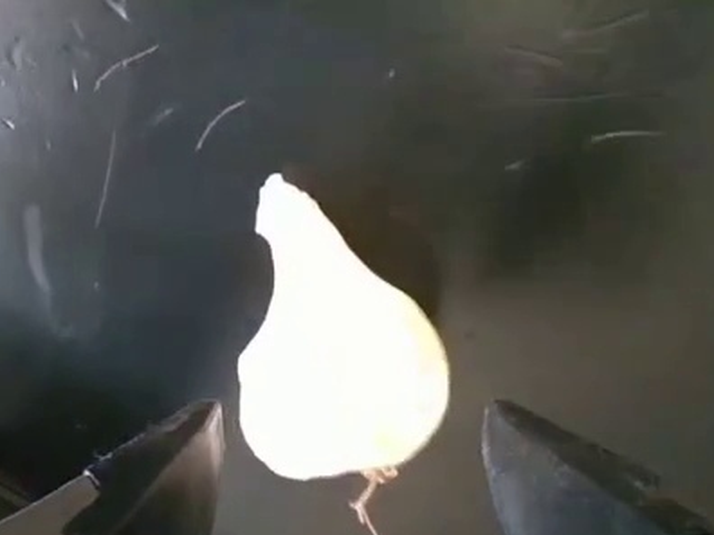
I can touch the white garlic bulb at pixel (x=339, y=352) with my fingertips by moving 4 mm left, 12 mm up and 10 mm forward.
